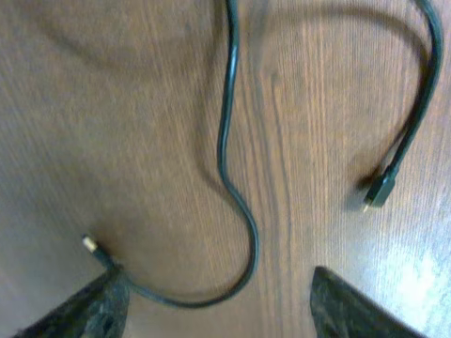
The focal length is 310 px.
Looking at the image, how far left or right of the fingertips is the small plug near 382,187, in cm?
Right: 10.7 centimetres
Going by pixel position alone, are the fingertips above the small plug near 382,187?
No
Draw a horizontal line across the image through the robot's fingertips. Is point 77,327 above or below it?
Below
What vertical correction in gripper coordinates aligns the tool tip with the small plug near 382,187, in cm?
Down: 2.4 centimetres
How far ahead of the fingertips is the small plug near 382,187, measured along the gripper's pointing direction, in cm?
10.7 centimetres
